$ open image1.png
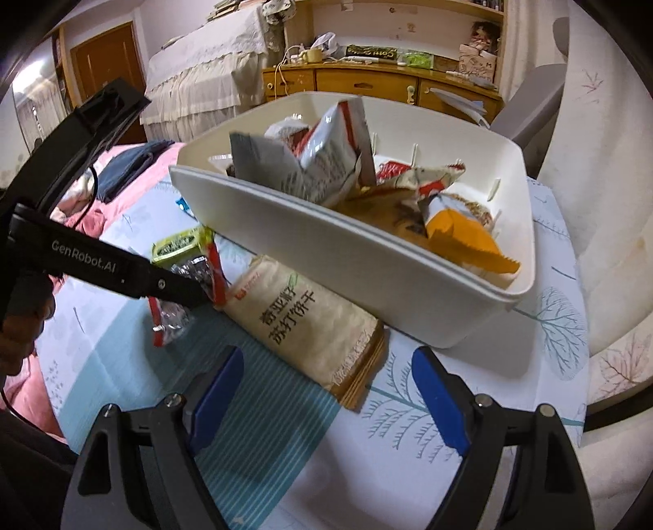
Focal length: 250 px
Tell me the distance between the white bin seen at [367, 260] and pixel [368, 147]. around 9 cm
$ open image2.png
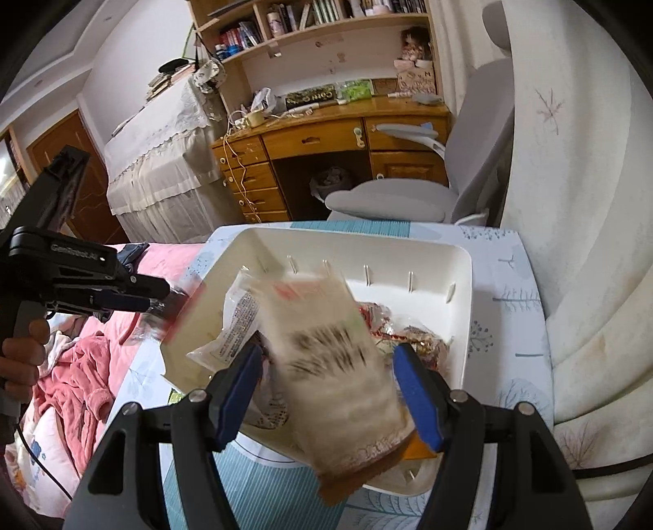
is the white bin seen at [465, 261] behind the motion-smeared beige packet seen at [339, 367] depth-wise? yep
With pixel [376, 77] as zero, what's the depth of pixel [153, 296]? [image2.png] around -88 cm
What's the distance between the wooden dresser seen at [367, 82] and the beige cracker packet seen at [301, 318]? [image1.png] around 113 cm
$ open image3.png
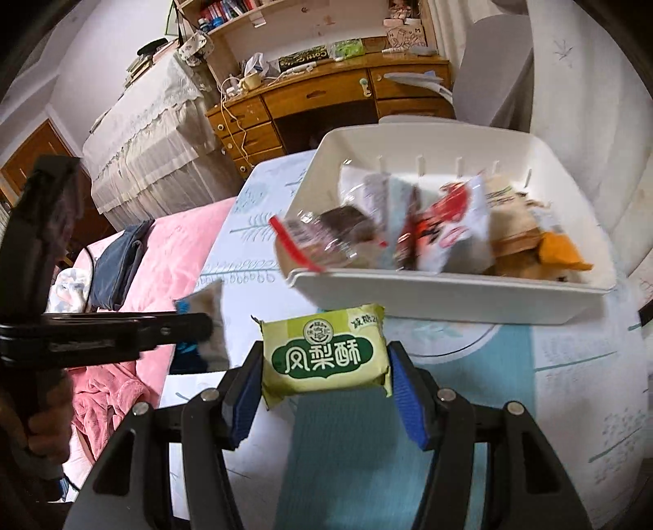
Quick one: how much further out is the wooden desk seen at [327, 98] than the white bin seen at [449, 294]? around 71 cm
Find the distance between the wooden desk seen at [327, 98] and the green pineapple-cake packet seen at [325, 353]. around 114 cm
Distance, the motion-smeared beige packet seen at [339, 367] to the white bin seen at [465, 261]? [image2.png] around 20 cm
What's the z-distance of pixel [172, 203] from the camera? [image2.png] around 139 cm
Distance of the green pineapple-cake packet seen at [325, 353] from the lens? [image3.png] around 11 cm
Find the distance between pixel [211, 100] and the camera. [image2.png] around 107 cm
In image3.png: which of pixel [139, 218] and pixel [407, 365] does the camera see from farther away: pixel [139, 218]
